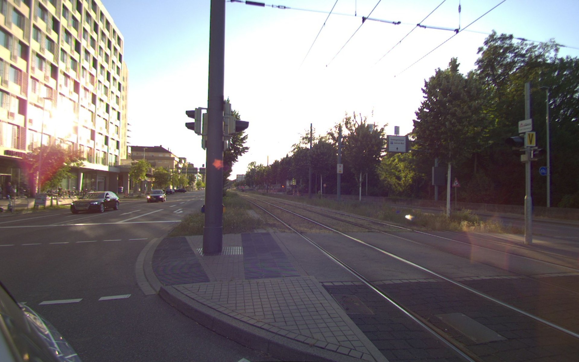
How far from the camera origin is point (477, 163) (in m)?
30.1

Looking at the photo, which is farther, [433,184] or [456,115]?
[433,184]

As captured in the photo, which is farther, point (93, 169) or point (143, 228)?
point (93, 169)

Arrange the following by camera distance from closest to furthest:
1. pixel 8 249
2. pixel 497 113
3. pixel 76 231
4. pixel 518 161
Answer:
1. pixel 8 249
2. pixel 76 231
3. pixel 497 113
4. pixel 518 161

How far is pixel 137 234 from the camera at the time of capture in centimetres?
993

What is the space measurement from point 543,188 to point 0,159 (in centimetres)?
4962

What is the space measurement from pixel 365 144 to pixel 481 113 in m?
11.5

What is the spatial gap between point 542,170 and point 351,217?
1500cm

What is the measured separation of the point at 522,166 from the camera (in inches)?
959

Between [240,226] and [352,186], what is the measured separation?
46.5m

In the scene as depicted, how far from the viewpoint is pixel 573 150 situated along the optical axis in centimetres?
2188

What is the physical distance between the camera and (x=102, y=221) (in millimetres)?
14762

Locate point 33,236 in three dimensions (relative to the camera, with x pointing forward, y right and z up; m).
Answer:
(9.85, -8.24, -1.79)

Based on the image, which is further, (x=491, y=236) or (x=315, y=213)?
(x=315, y=213)

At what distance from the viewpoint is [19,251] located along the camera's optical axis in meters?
7.28

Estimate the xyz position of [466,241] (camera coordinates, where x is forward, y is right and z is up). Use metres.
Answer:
(8.97, 5.40, -1.77)

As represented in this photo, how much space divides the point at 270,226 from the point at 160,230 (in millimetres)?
3934

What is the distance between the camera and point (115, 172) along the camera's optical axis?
2276 inches

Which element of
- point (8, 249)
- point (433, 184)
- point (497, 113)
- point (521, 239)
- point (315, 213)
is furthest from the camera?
point (433, 184)

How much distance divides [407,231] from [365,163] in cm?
1364

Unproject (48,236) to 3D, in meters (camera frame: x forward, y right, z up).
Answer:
(9.67, -7.62, -1.78)

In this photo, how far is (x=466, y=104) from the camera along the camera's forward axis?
1375cm

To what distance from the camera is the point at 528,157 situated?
24479mm
